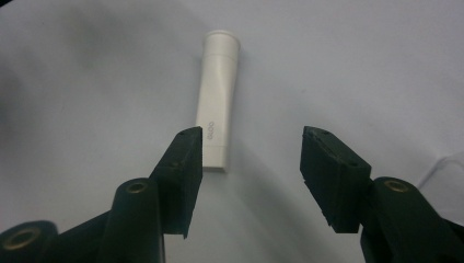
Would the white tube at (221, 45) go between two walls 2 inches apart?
yes

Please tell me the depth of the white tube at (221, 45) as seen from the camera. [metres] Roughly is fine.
The depth is 0.15 metres.

